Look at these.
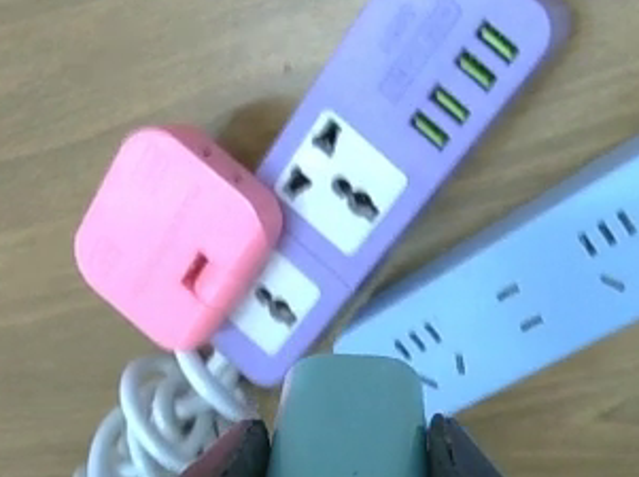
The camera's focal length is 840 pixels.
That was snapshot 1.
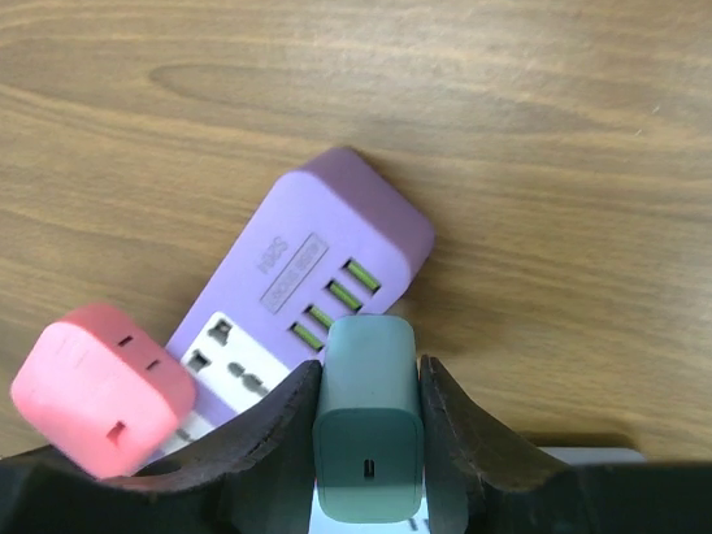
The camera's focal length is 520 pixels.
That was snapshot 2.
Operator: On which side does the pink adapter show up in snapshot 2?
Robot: left
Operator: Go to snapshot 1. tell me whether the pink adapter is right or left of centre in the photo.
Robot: left
